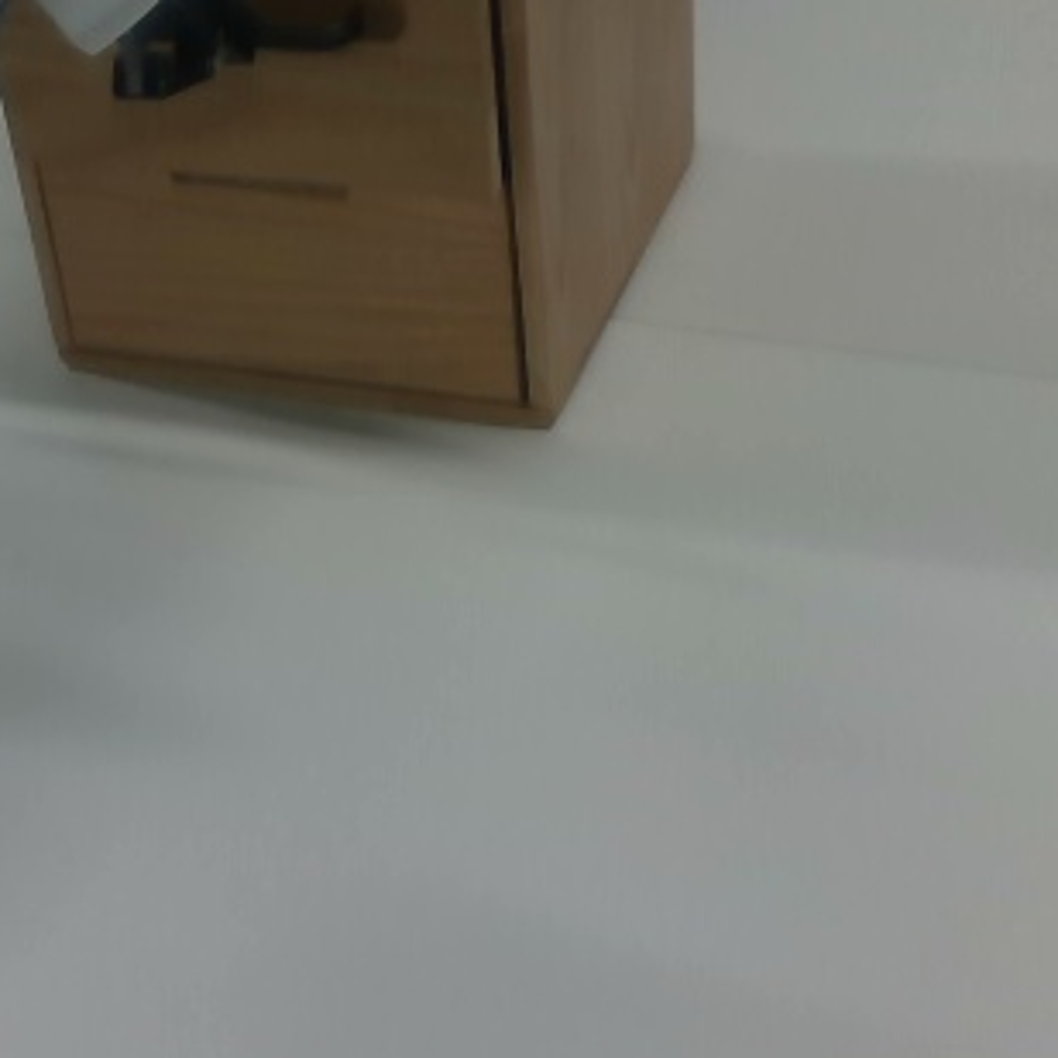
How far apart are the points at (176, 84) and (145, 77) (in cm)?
2.1
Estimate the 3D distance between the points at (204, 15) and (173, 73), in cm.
3.7
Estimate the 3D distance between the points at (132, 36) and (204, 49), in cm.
6.2
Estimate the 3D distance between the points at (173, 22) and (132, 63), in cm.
3.2
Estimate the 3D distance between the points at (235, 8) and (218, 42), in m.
0.034
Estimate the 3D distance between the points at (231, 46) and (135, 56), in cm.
8.3
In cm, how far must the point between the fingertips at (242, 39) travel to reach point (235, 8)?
2.5
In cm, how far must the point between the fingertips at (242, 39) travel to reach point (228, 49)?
2.8
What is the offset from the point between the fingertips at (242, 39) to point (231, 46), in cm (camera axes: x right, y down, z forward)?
-0.5, 0.9, -3.0
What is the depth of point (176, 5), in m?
1.024
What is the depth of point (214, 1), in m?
1.092
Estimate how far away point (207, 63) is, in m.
1.062
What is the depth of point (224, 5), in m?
1.094
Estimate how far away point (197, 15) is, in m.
1.043
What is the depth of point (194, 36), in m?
1.071
